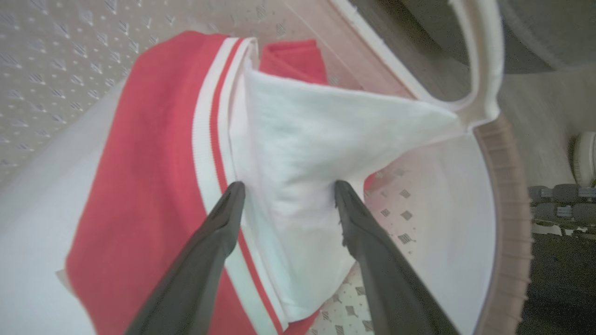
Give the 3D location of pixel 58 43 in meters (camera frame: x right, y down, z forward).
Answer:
(-0.103, -0.051, 0.093)

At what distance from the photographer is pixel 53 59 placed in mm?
95

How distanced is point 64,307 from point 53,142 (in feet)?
0.32

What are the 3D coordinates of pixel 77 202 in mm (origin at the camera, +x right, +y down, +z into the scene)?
(-129, 25, 129)

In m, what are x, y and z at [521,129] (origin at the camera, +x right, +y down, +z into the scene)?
(0.388, -0.053, 0.374)

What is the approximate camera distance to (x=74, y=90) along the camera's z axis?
0.11 m

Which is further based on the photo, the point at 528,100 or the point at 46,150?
the point at 528,100

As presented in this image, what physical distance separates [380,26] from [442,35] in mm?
91

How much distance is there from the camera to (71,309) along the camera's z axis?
12.5cm

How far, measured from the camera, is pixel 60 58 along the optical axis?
0.10 meters

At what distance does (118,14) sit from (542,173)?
1.949 ft

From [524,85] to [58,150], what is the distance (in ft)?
2.04

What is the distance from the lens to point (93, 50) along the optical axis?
10.6cm

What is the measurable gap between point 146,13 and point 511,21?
257 mm

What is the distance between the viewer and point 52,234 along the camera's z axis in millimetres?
123

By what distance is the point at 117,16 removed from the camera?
0.338ft

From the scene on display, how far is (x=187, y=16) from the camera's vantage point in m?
0.12

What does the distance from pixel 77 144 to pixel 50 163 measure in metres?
0.02

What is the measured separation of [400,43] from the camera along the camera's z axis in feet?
0.98
